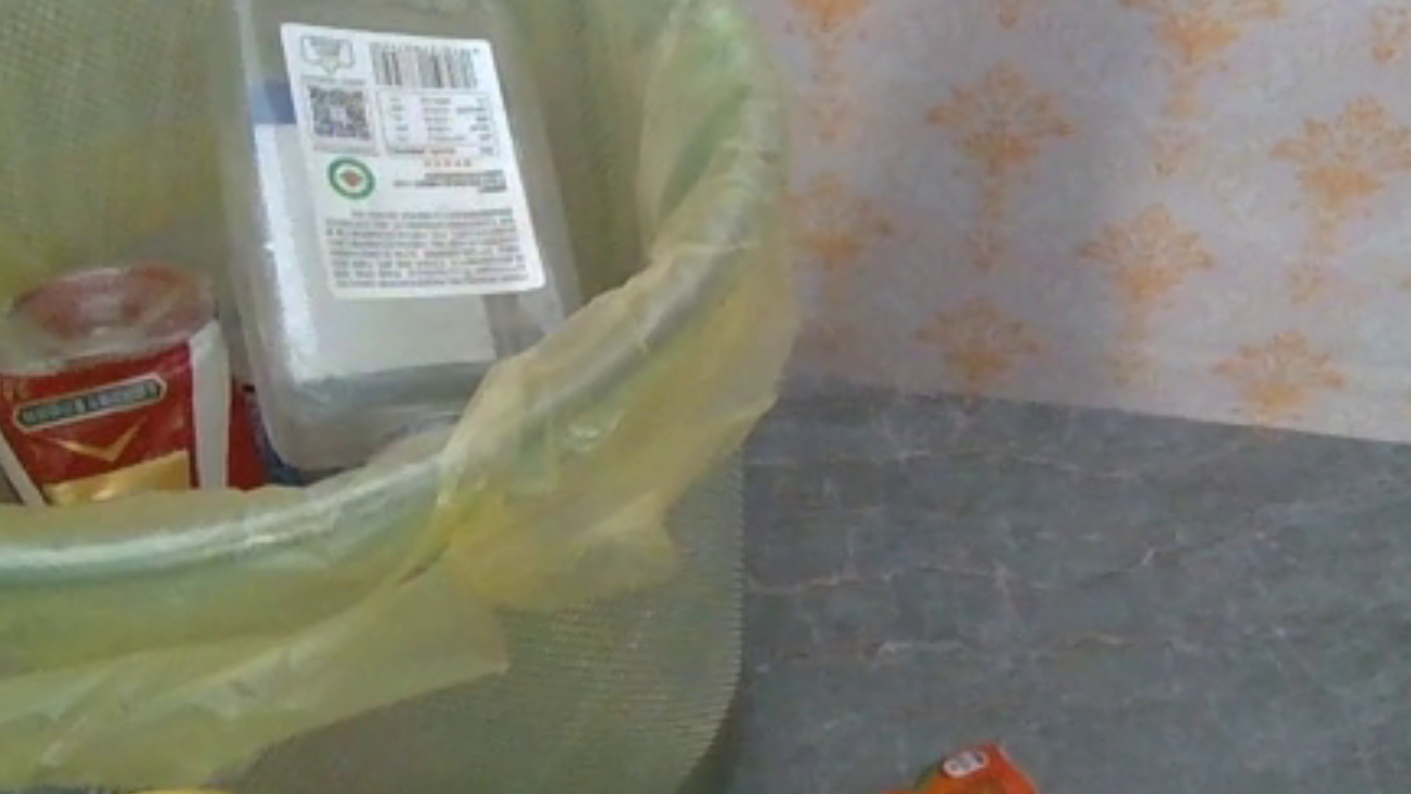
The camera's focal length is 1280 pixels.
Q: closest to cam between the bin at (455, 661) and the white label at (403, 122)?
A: The bin.
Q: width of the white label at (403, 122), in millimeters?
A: 59 millimeters.
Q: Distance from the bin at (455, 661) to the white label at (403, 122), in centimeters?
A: 17.3 centimeters.
